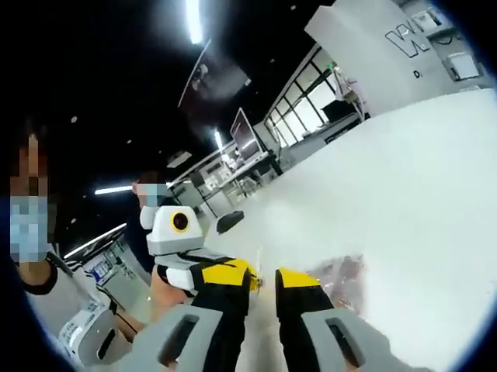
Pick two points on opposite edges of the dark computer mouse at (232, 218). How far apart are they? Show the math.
Actual size ≈ 9.7 cm
Endpoints: (216, 229), (242, 212)
Apparent size = √((242 - 216)² + (229 - 212)²) = 31 px
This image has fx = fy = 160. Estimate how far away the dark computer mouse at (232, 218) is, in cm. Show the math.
Distance = focal length × actual size / apparent size = 160 × 9.7 / 31 = 50.1 cm
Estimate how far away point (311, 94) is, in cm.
389.0
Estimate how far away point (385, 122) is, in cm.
52.3
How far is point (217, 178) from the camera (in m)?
5.265
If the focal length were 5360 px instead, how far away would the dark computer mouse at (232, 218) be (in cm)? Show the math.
Distance = focal length × actual size / apparent size = 5360 × 9.7 / 31 = 1677.2 cm
